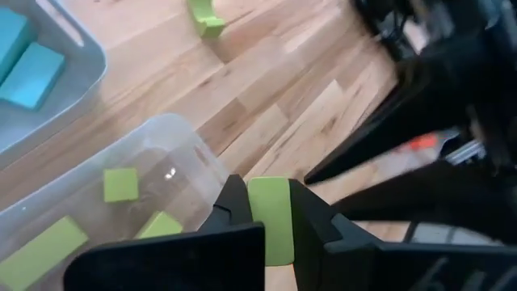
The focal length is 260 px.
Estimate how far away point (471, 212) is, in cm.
10.1
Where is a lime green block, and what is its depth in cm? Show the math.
Location: (271, 218)
Edges: (268, 177), (274, 266)
Span in the image = √((274 - 268)² + (266 - 177)²) = 89 px
Physical span ≈ 3.0 cm
Distance from the camera = focal length × physical span / span in the image = 260 × 3.0 / 89 = 8.8 cm
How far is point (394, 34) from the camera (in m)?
0.58
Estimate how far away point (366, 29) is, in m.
0.57
